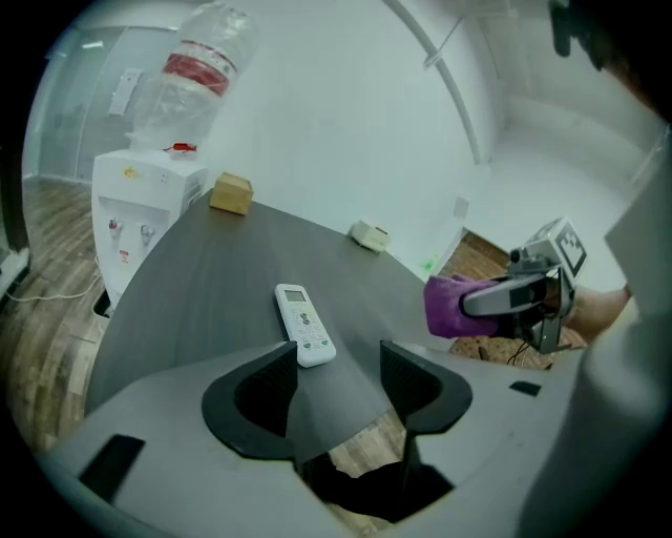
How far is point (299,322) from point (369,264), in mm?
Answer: About 508 mm, straight-line.
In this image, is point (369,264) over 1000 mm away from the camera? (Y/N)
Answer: N
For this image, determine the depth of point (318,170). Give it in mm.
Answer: Maybe 683 mm.
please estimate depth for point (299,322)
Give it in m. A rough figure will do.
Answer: Somewhere near 0.20 m.
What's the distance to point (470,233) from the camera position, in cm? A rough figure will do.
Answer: 153 cm.
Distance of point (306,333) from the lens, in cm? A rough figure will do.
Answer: 19 cm or so.
